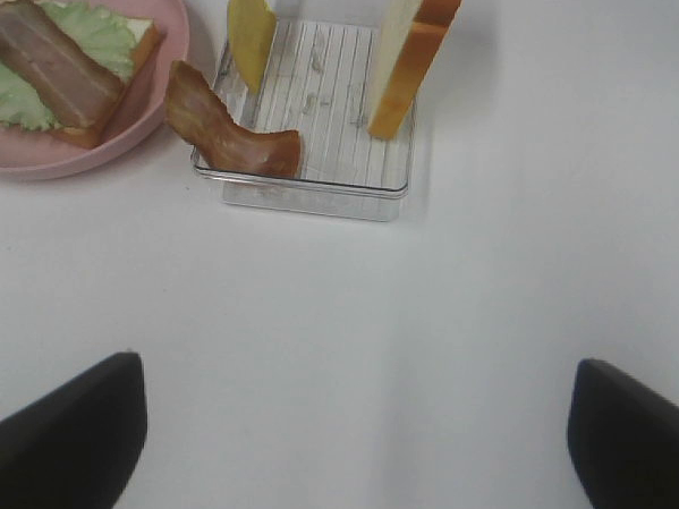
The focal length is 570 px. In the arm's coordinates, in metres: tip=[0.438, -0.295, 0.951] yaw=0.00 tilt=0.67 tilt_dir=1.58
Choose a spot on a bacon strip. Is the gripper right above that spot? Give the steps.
Bacon strip: at (221, 133)
Spot straight below the gripper: (357, 417)
Gap right in the image ≈ -0.084 m
Gap up in the image ≈ 0.169 m
Image right, in the arm's axes = (cos(yaw), sin(yaw)) = (cos(0.00), sin(0.00)) = (1.000, 0.000)
Image up, in the arm's axes = (-sin(yaw), cos(yaw)) = (0.000, 1.000)
Move = gap right × image right + gap up × image up = -0.084 × (1.000, 0.000) + 0.169 × (0.000, 1.000) = (-0.084, 0.169) m
Target = tip + move = (0.438, -0.295) + (-0.084, 0.169) = (0.354, -0.126) m
Length of the move = √((-0.084)² + 0.169²) = 0.189 m
Lined up (within 0.02 m)? 0.189 ≥ 0.02, so no
